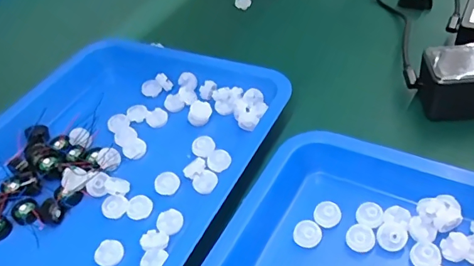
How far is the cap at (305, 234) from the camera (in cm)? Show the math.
Edge pixels: (292, 235), (322, 235)
True span ~ 2.3 cm
Span in pixels = 322 - 292 = 30 px
Focal length ~ 460 px
Depth = focal length * true span / span in pixels = 460 * 2.3 / 30 = 35.3 cm
